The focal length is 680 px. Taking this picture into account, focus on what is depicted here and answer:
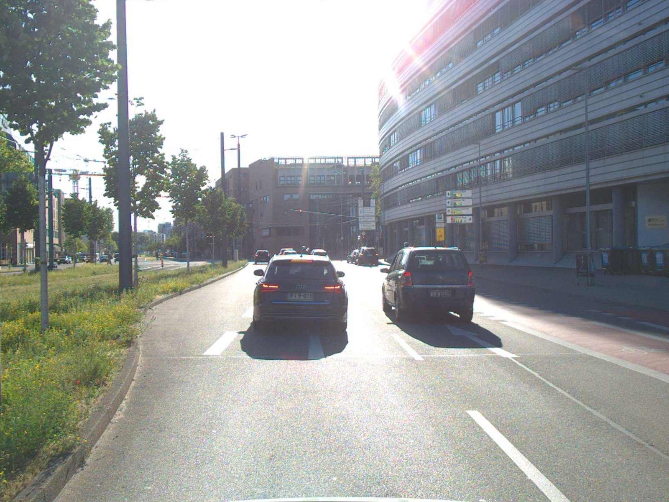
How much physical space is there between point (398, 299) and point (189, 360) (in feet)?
22.9

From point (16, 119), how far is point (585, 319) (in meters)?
12.4

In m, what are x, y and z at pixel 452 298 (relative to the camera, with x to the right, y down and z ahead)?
(2.50, 0.96, 14.42)

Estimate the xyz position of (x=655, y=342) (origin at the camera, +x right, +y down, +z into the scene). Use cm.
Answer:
(552, 150, 1173)

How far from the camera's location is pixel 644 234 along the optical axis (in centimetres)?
3477

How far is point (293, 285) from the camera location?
1207 cm

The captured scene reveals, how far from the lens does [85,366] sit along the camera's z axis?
7.50 metres

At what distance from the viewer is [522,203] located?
4720 centimetres

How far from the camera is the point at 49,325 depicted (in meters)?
10.9

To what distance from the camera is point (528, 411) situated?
6.60 meters

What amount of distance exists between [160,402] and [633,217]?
33277 mm

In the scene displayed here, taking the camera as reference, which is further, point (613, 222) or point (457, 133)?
point (457, 133)

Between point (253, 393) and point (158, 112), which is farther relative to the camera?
point (158, 112)

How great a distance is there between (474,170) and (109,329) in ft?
144

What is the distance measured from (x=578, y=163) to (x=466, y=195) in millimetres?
10344

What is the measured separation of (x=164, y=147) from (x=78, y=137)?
12418mm

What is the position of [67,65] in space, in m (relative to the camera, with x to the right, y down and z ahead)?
(-4.16, -2.75, 10.41)

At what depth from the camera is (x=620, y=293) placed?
915 inches

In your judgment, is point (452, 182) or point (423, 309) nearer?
point (423, 309)

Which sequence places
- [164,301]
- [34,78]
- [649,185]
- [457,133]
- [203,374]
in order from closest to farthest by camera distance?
1. [203,374]
2. [34,78]
3. [164,301]
4. [649,185]
5. [457,133]

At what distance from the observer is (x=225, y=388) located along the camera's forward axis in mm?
7600

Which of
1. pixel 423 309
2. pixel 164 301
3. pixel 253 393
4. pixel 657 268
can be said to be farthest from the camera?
pixel 657 268

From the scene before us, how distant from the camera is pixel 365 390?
759 centimetres
